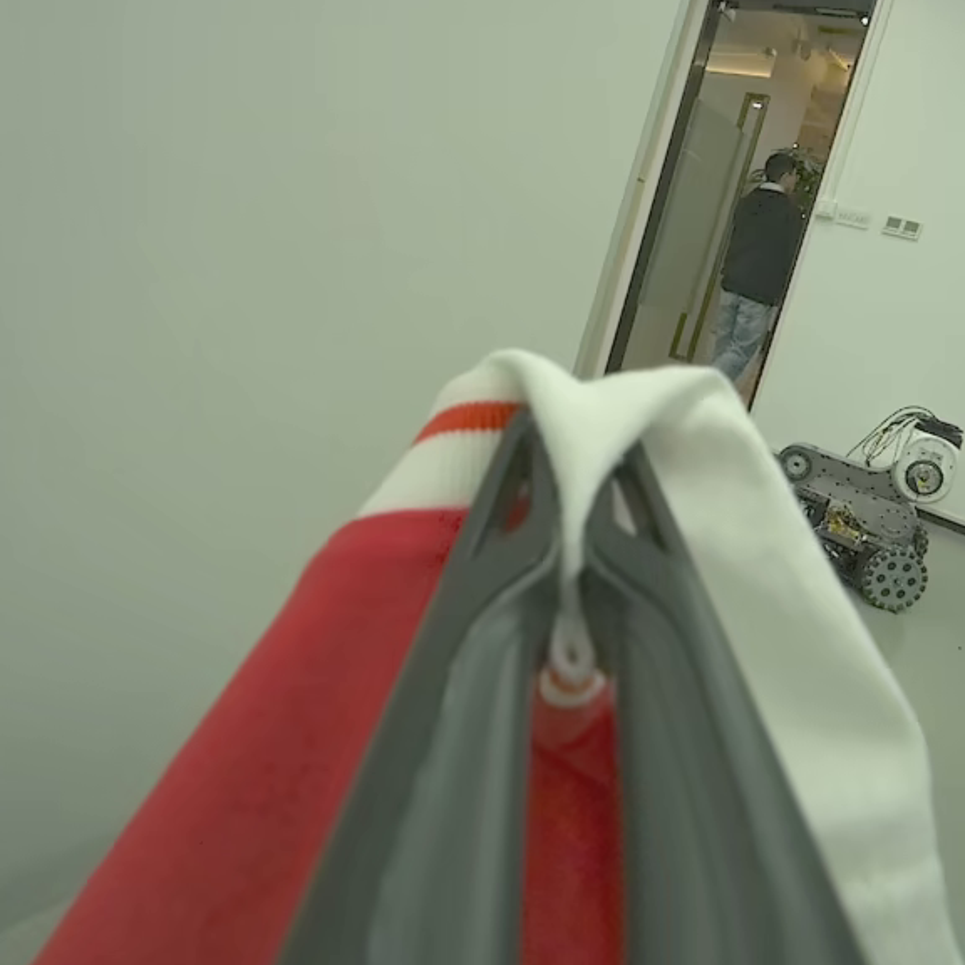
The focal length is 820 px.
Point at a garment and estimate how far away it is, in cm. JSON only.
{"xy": [769, 223], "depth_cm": 411.0}
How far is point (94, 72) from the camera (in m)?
0.590
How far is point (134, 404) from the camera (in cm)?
70.0
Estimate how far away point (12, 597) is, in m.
0.663
